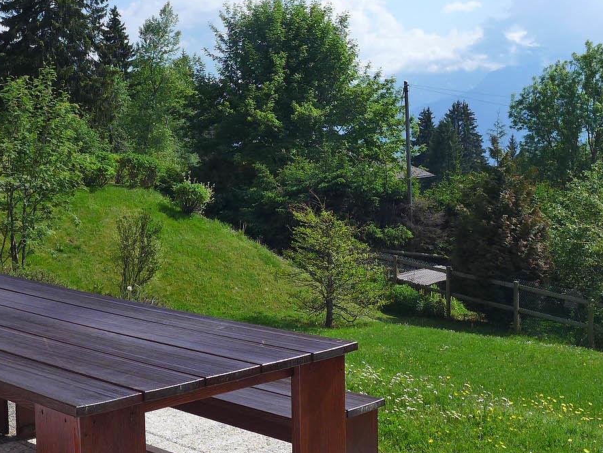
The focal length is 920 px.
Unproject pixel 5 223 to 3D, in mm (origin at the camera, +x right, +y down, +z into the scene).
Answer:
(-4822, -66, 15383)

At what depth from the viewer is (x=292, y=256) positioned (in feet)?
55.9

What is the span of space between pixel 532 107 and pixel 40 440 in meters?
57.3

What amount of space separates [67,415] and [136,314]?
4.73ft

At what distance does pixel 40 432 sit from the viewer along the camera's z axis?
2.86 metres

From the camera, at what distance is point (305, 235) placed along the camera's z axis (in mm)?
16188

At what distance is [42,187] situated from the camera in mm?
15059

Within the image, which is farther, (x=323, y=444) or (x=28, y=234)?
(x=28, y=234)

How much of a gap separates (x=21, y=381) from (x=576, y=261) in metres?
18.1

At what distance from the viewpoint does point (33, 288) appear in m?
5.08

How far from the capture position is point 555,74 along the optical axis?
55.7m

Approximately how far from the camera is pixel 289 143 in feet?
119

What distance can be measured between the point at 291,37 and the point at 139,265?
25455mm

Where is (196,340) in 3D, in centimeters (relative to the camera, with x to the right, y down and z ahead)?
(-40, 43, 358)

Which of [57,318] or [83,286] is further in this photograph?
[83,286]

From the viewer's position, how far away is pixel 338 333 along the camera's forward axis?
1547cm

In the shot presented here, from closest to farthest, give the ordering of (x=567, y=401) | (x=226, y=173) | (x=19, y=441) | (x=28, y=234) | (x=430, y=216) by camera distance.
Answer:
(x=19, y=441), (x=567, y=401), (x=28, y=234), (x=430, y=216), (x=226, y=173)

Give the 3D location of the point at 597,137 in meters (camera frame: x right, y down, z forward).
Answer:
(17.31, -5.19, 52.63)

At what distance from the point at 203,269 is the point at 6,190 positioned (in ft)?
20.9

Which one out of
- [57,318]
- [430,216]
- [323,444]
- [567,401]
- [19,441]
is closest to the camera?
[323,444]

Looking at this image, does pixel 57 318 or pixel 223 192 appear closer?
pixel 57 318

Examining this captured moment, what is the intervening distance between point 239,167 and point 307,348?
32885 mm

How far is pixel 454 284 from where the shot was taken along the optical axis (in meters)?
20.8
